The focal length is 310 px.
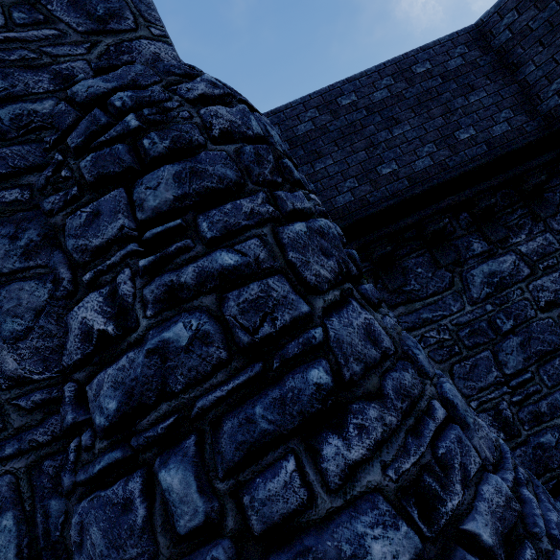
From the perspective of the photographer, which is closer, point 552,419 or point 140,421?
point 140,421

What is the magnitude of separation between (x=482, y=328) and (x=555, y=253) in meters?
1.92

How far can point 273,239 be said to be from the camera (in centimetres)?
238

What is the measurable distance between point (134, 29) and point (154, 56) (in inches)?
15.2

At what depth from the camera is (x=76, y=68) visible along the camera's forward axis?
2.97m

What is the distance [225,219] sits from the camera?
235 cm

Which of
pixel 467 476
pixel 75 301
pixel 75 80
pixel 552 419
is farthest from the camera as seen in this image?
pixel 552 419

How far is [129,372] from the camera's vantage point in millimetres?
1914

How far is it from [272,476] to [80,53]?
4040 mm

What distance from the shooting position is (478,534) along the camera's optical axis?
5.60 feet

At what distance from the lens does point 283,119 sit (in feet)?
18.0

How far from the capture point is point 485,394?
16.2ft

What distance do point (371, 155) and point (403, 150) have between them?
1.83 feet

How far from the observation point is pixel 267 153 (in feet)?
9.24

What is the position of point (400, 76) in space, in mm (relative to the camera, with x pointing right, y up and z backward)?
(2193, 3706, -5567)

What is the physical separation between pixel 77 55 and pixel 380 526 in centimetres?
451

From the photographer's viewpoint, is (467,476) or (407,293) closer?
(467,476)

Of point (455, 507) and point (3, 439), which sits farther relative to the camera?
point (3, 439)

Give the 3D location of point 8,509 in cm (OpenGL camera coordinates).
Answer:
(-169, -143, -192)

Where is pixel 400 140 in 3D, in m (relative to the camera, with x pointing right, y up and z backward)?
(2.10, 2.43, -5.32)

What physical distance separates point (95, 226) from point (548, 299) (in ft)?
21.9

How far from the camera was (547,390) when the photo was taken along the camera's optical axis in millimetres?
4908

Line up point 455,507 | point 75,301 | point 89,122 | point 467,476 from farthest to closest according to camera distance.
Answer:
point 89,122 → point 75,301 → point 467,476 → point 455,507
